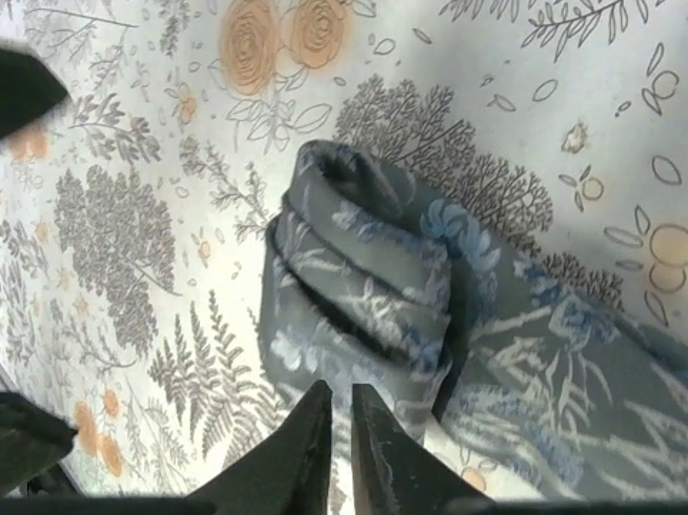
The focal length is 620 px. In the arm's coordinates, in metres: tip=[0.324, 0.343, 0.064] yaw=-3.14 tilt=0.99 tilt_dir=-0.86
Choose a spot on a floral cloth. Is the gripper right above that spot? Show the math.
Floral cloth: pixel (408, 308)
Where the gripper would land: (423, 370)
Gap right in the image: about 0.000 m
Gap up in the image: about 0.018 m
Image right, in the arm's axes = (cos(yaw), sin(yaw)) = (cos(-3.14), sin(-3.14)) = (-1.000, -0.002)
Image up, in the arm's axes = (-sin(yaw), cos(yaw)) = (0.002, -1.000)
Move = gap right * image right + gap up * image up = 0.000 * (-1.000, -0.002) + 0.018 * (0.002, -1.000) = (0.000, -0.018) m
Target = tip + move = (0.324, 0.343) + (0.000, -0.018) = (0.324, 0.325) m
Length of the move = sqrt(0.000^2 + (-0.018)^2) = 0.018 m
Lined up (within 0.02 m)? 0.018 < 0.02, so yes
